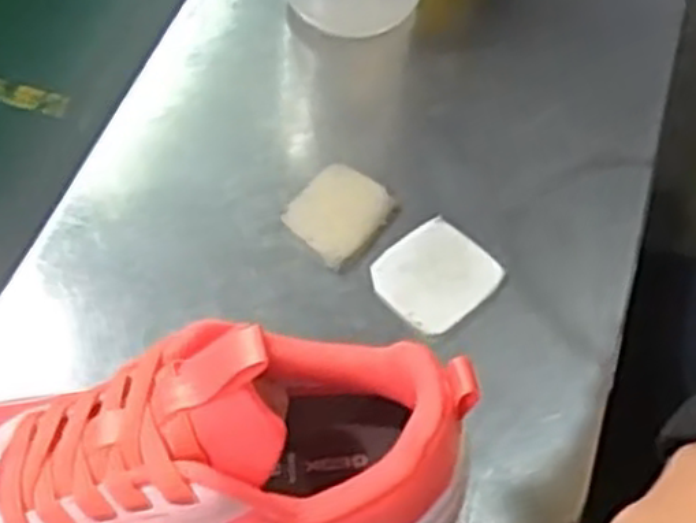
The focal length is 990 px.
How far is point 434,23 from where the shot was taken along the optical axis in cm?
57.2

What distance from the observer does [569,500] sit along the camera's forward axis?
423 mm

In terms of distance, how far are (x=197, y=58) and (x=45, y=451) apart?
25.9 cm

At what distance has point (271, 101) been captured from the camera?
1.697ft

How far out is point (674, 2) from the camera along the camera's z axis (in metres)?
0.59

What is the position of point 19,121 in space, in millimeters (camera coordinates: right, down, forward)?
(-178, -77, 532)

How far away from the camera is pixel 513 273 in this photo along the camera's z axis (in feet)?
1.51

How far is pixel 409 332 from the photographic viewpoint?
0.44m

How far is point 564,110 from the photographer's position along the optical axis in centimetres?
53.0

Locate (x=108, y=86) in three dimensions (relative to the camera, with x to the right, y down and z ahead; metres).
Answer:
(-0.132, -0.097, 0.539)

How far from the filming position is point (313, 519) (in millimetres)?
317

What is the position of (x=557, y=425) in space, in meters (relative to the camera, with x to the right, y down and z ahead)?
(0.089, 0.069, 0.428)

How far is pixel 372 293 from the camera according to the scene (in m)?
0.45
